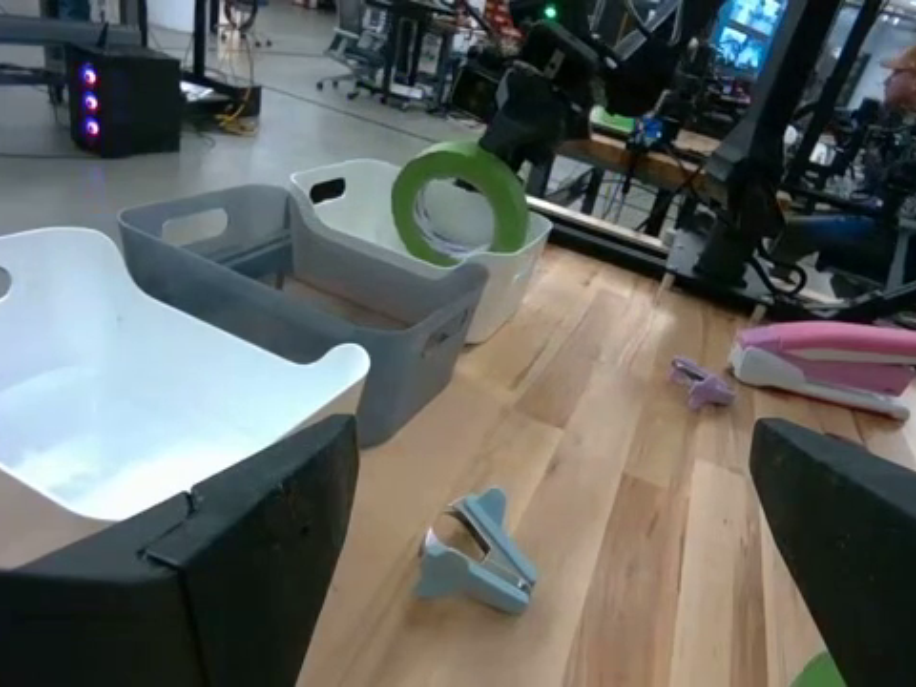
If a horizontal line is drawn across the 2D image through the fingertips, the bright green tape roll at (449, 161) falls above it.
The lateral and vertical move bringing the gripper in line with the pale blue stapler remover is 14 millimetres left and 134 millimetres down.
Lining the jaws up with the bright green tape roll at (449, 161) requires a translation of 53 millimetres left and 29 millimetres up.
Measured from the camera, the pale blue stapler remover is 273 millimetres away.
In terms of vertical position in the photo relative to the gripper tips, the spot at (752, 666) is further down.
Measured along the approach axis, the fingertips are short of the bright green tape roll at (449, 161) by 404 millimetres.
